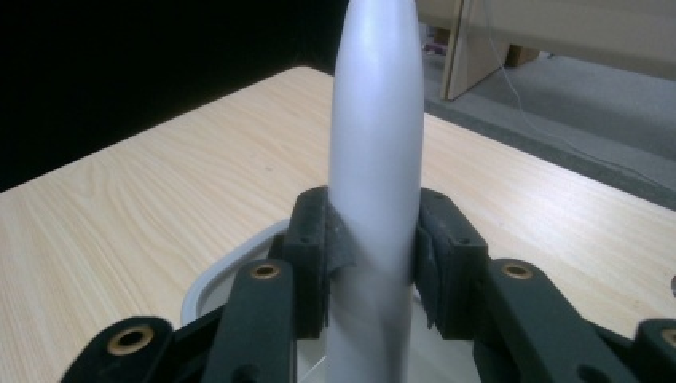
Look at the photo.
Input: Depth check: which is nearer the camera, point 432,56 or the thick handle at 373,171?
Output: It looks like the thick handle at 373,171 is nearer.
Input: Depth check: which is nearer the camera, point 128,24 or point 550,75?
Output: It looks like point 128,24 is nearer.
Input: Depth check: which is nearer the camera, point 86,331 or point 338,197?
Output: It looks like point 338,197 is nearer.
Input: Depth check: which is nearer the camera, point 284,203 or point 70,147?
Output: It looks like point 284,203 is nearer.
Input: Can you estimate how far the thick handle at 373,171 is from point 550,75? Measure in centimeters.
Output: My estimate is 212.9 centimeters.
